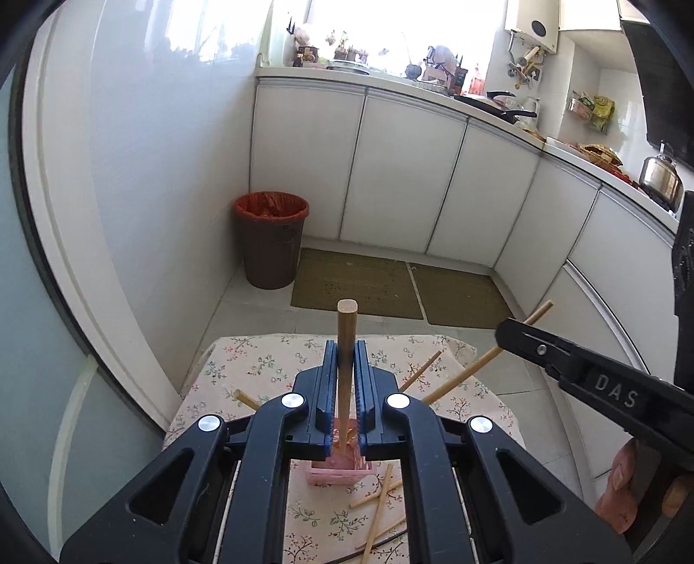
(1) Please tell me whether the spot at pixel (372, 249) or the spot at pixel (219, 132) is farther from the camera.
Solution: spot at pixel (372, 249)
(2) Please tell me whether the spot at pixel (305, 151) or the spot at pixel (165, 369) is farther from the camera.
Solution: spot at pixel (305, 151)
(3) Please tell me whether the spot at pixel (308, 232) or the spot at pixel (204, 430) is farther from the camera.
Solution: spot at pixel (308, 232)
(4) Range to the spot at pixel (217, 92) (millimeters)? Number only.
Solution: 505
